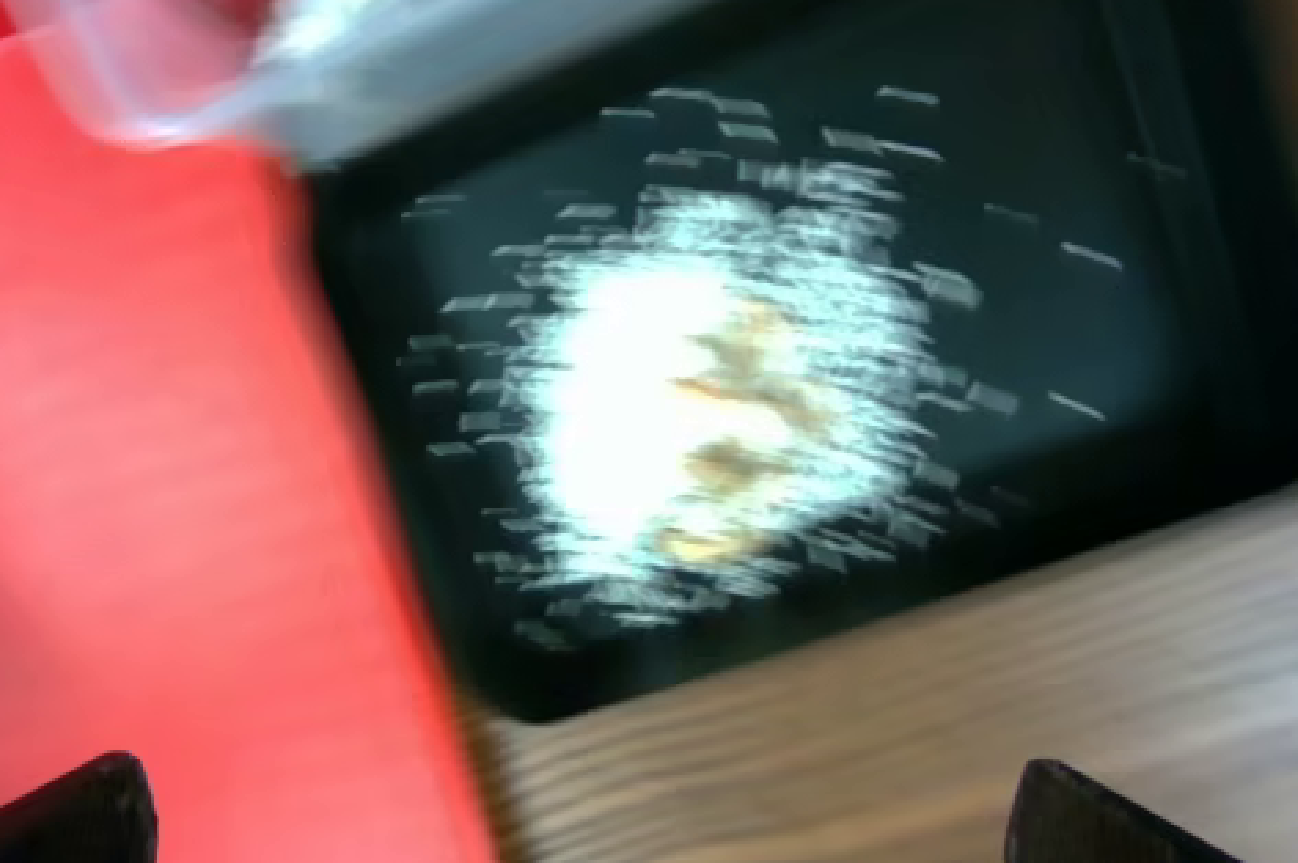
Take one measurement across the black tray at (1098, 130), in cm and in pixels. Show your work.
Actual span ~ 28.9 cm
Opposite edges: (381, 444), (1281, 151)
Span in pixels = sqrt((1281 - 381)**2 + (444 - 151)**2) = 946 px
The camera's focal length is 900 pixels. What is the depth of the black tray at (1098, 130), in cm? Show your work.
Depth = focal length * actual span / span in pixels = 900 * 28.9 / 946 = 27.5 cm
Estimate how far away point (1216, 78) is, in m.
0.256
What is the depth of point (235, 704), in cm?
34.6
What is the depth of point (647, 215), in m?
0.289
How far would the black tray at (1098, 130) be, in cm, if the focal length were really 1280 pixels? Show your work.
Depth = focal length * actual span / span in pixels = 1280 * 28.9 / 946 = 39.1 cm
